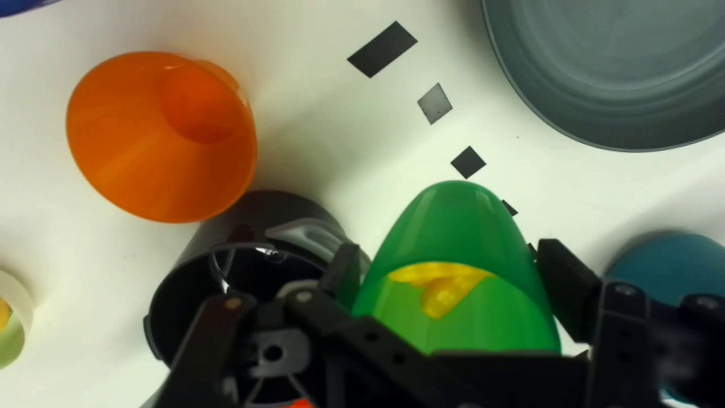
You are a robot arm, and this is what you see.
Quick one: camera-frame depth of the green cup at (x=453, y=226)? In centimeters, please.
16 cm
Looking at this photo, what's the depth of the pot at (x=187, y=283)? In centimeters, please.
26 cm
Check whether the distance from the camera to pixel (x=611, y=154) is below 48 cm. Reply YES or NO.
YES
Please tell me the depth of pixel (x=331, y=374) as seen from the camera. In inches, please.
4 in
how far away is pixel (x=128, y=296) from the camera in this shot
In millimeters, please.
309 mm
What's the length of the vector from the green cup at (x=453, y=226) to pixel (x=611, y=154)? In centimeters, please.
22 cm
